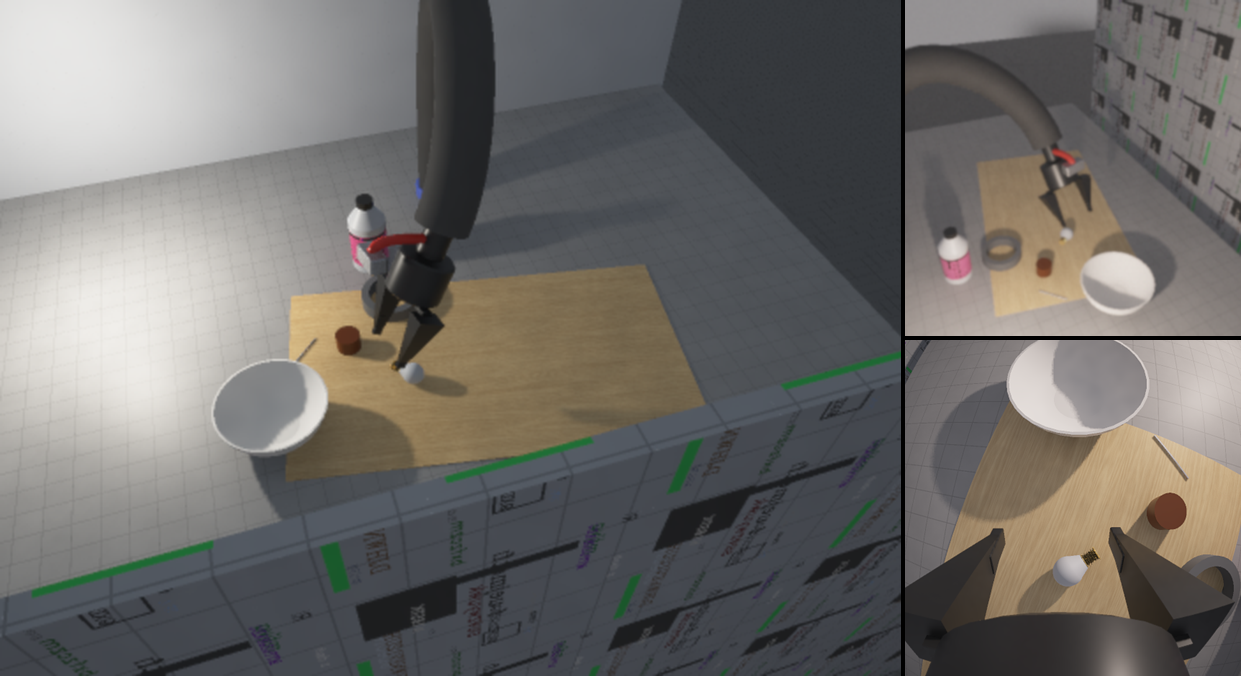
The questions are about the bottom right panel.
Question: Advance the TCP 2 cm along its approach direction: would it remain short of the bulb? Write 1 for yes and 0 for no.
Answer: 1

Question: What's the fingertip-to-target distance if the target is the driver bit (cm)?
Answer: 19.3 cm.

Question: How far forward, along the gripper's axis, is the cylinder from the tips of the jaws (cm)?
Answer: 6.1 cm.

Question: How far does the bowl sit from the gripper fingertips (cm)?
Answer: 22.8 cm.

